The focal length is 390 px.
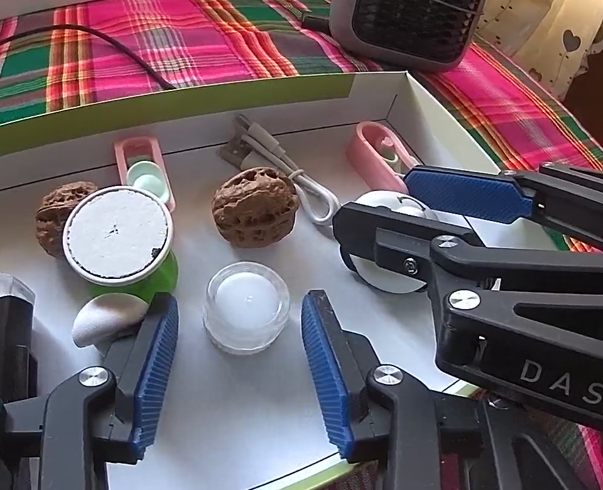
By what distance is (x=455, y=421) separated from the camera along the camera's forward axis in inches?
2.90

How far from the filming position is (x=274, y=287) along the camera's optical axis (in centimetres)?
12.3

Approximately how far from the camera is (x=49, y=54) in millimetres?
195

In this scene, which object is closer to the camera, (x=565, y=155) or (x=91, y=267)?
(x=91, y=267)

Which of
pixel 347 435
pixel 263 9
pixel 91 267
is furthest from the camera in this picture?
pixel 263 9

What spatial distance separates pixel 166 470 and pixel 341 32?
282mm

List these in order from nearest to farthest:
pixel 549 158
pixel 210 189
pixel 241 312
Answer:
pixel 241 312 → pixel 210 189 → pixel 549 158

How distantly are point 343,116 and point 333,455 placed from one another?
0.162 meters

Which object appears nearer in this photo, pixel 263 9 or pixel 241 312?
pixel 241 312

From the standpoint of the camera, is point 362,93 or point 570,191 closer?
point 570,191

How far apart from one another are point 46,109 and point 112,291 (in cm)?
13.1

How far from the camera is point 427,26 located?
241 millimetres

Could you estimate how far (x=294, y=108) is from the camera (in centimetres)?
17.8

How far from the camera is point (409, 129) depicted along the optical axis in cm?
20.7

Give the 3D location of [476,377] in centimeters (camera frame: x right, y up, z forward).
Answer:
(3.9, -2.9, 7.5)

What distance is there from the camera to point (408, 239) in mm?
119

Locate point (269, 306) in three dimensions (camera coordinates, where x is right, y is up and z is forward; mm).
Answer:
(-9, -19, 119)

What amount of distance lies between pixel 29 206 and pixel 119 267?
0.246ft

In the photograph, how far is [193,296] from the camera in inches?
5.20

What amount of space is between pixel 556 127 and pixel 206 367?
37.0 cm

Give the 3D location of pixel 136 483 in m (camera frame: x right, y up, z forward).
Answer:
(-0.045, -0.073, 0.092)

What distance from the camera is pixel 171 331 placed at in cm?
10.9

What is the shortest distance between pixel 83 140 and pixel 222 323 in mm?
92
